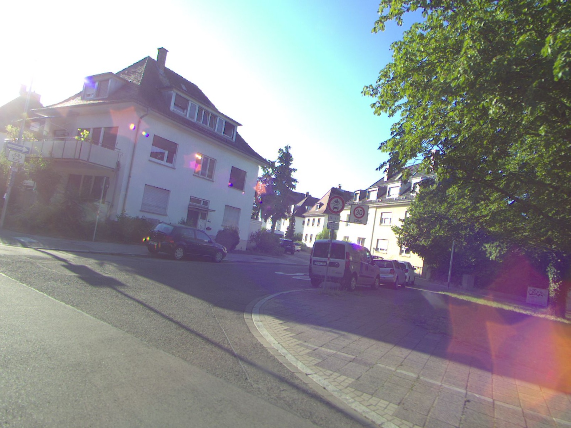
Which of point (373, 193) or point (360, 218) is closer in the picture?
point (360, 218)

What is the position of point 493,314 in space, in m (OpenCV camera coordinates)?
(7.82, 3.62, 12.99)

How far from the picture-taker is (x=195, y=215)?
23.2 meters

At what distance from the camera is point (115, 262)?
35.2ft

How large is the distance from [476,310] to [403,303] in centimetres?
354

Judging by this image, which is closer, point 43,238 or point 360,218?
point 360,218

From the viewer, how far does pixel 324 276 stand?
13289mm

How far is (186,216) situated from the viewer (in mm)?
22386

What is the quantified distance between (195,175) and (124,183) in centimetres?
498

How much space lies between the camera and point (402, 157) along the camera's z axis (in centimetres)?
929

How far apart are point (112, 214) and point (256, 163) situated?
12.0 meters

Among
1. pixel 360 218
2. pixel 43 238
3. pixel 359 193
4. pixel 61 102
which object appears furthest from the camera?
pixel 359 193

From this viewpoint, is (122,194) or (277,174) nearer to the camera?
(122,194)

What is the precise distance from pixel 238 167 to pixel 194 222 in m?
5.38

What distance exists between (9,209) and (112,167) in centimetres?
480

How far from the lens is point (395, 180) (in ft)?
154

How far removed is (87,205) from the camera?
16350 mm

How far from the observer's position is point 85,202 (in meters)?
16.3

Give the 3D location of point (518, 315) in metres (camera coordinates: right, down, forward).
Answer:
(9.48, 3.95, 14.05)

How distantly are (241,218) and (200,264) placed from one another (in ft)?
39.7

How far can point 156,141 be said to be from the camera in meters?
20.2

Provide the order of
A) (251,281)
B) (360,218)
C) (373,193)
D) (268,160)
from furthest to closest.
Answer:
(373,193) → (268,160) → (251,281) → (360,218)

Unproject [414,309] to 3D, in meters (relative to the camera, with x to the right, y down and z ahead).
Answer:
(3.81, 2.69, 10.21)
